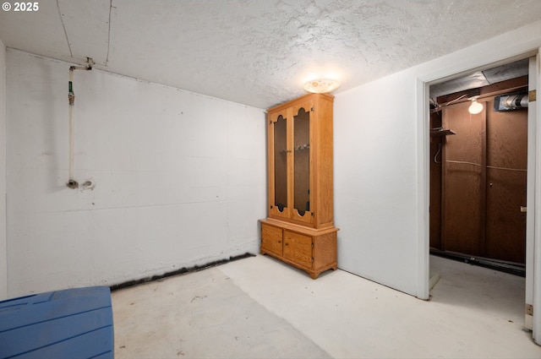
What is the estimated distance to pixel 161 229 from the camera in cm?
252

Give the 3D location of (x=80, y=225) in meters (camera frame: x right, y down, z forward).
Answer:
(-1.84, 0.44, 2.08)

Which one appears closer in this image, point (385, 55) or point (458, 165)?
point (385, 55)

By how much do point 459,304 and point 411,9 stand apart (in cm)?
247

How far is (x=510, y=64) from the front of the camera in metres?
2.22

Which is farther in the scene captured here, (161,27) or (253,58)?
(253,58)

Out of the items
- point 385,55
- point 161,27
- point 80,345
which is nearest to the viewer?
point 80,345

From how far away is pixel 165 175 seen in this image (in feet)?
8.38

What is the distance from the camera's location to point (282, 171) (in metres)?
3.11

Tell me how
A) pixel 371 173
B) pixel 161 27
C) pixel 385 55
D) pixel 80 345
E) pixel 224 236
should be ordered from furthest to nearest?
pixel 224 236 > pixel 371 173 > pixel 385 55 > pixel 161 27 > pixel 80 345

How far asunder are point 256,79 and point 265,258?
7.84ft

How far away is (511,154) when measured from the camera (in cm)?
283

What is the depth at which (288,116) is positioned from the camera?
2.95 metres

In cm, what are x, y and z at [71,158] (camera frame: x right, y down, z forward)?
(-186, -20, 200)

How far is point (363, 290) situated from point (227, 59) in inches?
105

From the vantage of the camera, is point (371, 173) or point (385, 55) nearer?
point (385, 55)

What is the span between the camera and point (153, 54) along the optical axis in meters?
1.90

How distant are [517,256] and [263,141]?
3.72 meters

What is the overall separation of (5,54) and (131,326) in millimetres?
2461

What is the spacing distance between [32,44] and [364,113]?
10.3ft

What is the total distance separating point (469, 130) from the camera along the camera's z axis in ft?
10.4

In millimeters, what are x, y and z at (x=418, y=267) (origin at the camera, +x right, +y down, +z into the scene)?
(1432, 849, 2074)

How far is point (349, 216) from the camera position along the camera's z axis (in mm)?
2652
